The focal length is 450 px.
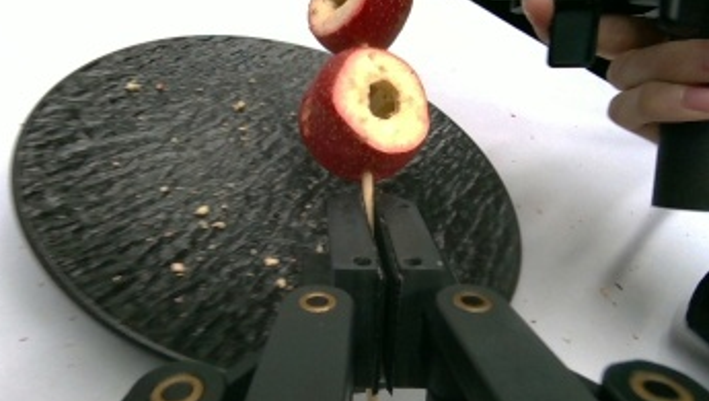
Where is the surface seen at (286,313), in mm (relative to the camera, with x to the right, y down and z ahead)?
(-10, 17, 67)

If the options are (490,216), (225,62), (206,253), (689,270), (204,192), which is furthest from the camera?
(689,270)

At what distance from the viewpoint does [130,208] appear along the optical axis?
156mm

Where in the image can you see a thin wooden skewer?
(366, 192)

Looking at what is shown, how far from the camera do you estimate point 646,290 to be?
237 mm

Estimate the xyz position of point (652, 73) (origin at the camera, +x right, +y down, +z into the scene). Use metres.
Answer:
(0.126, -0.054, 0.198)

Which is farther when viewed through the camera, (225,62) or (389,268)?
(225,62)

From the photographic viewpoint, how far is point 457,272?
18.1cm

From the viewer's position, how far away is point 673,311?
231mm

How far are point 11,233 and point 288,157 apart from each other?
115mm

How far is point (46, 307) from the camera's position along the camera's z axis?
13.5 centimetres

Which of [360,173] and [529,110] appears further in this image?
[529,110]

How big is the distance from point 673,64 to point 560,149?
0.137 metres

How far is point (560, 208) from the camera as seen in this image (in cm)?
27.0

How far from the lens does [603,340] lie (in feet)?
0.664

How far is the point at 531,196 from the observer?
0.270 metres

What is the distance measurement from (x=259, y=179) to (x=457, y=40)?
0.303 m

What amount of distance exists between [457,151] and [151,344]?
17.9 cm
